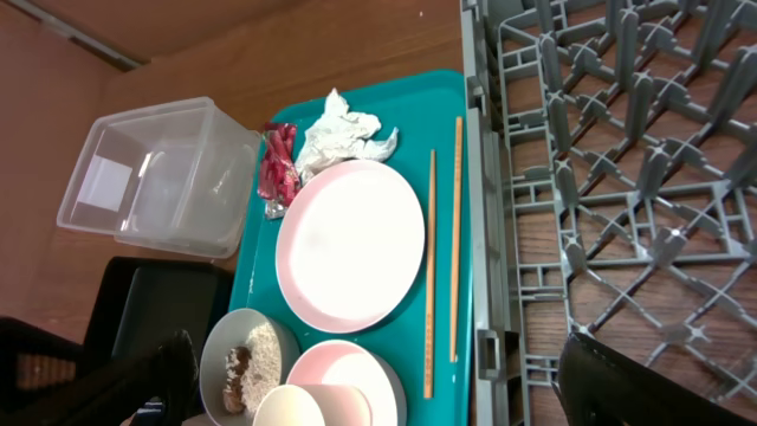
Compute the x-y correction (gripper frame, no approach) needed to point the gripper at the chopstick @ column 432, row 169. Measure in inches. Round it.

Right: 2 inches, down: 2 inches.

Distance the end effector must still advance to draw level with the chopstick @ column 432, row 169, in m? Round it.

Approximately 0.31 meters.

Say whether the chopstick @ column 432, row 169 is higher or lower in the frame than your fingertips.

Higher.

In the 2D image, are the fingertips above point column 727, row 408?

Yes.

